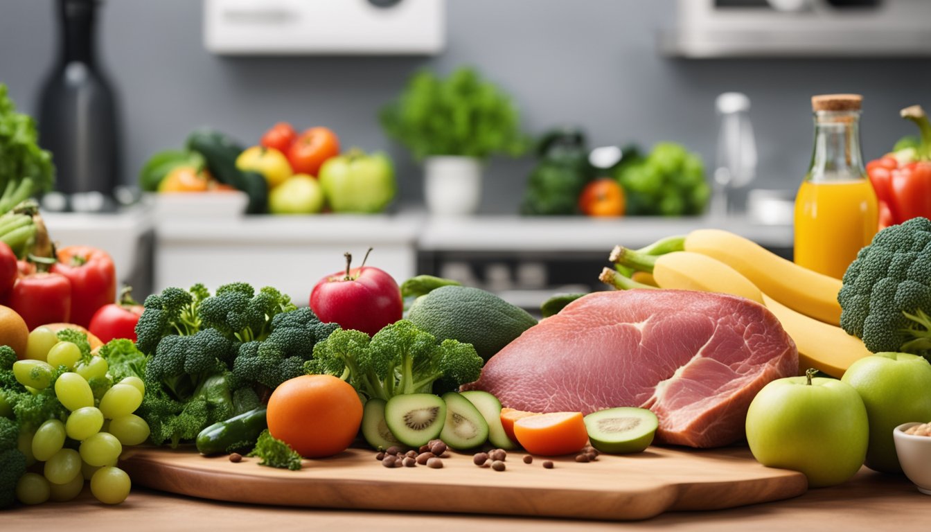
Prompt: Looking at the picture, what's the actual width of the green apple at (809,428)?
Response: 77mm

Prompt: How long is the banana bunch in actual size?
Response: 203mm

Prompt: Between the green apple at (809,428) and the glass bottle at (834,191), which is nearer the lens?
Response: the green apple

